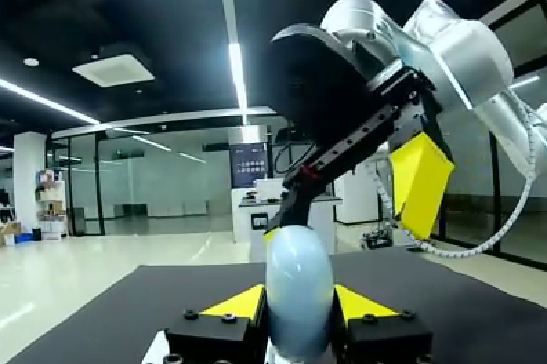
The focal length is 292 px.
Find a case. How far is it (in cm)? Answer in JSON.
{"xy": [298, 298], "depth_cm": 9.7}
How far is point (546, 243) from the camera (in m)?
1.859
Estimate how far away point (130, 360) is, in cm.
23.9
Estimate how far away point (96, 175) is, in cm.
465.2
